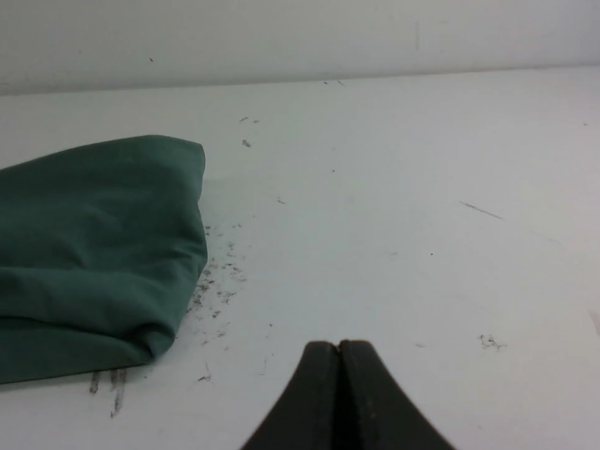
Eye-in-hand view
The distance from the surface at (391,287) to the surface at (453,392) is 9.0 cm.
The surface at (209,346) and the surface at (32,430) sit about 9.7 cm from each other.
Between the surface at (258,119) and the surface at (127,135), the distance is 14.0 cm.
